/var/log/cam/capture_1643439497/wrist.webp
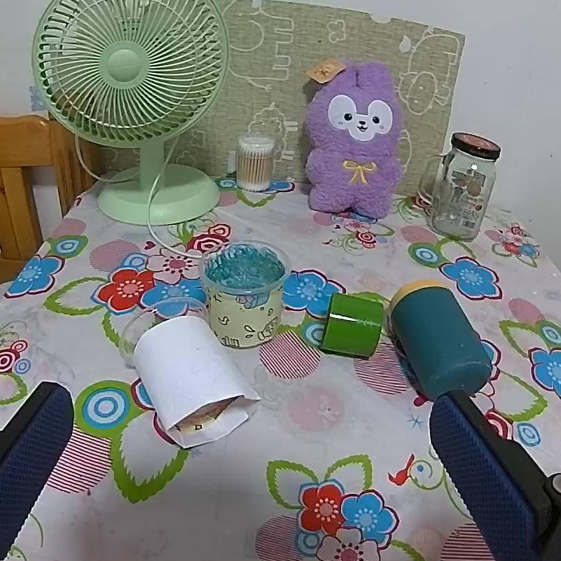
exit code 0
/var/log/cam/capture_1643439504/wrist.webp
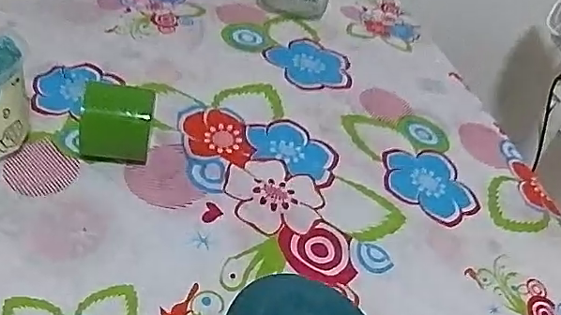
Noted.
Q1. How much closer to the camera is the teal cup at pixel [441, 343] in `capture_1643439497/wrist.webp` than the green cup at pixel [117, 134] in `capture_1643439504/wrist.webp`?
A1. 1.9 in

